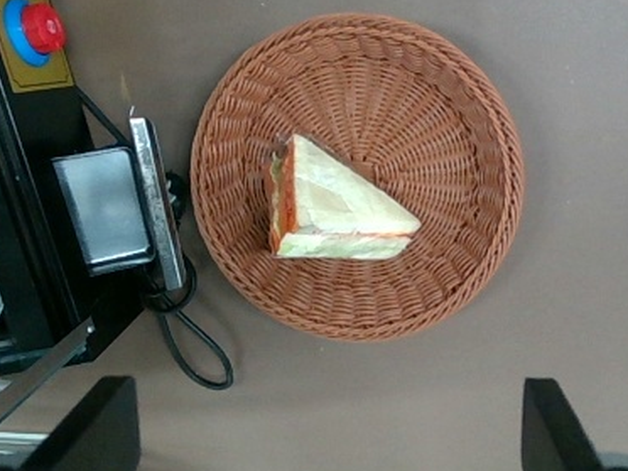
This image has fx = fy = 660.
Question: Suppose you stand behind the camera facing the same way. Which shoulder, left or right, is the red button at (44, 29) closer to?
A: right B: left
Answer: B

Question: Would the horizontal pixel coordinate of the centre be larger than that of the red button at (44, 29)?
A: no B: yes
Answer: B

